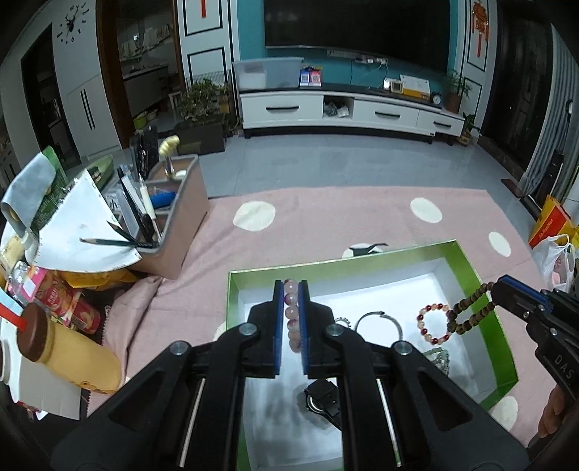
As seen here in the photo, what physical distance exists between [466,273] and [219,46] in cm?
202.0

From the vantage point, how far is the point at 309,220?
360 millimetres

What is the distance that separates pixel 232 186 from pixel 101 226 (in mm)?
1017

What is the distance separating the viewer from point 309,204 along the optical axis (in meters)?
0.383

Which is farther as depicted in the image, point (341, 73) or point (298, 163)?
point (341, 73)

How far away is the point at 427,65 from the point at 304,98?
4.207 ft

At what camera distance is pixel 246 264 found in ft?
0.996

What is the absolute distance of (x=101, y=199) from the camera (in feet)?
0.791

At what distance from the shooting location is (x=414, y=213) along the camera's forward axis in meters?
0.371

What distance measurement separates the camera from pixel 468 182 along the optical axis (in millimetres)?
1302

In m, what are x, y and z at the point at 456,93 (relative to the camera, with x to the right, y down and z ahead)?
(1.662, -1.351, 1.415)

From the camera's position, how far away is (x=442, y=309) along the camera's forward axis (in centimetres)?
23.5

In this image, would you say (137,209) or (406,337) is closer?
(406,337)

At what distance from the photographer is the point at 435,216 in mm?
365

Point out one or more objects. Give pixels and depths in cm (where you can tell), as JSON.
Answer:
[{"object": "silver bangle", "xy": [377, 320]}, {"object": "plastic bag", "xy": [558, 259]}, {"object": "black watch", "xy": [322, 396], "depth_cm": 13.9}, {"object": "pale pink bead bracelet", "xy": [292, 312]}, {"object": "pen organiser", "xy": [174, 225], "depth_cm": 27.1}, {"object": "green-rimmed white box", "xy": [336, 266], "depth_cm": 22.0}]

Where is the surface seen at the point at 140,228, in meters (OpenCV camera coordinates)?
(-0.204, -0.001, 0.256)

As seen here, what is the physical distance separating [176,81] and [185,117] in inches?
81.23

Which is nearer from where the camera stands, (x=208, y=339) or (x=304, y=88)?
(x=208, y=339)
